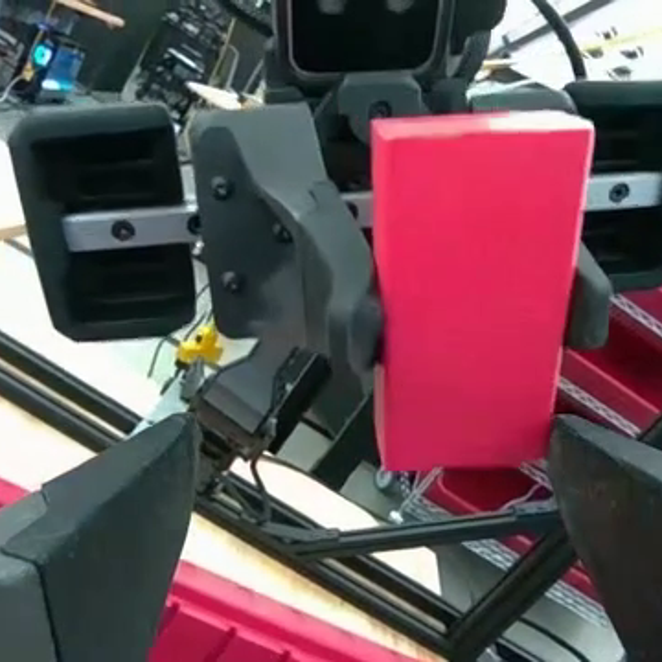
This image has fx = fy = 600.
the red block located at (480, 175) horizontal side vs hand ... Right
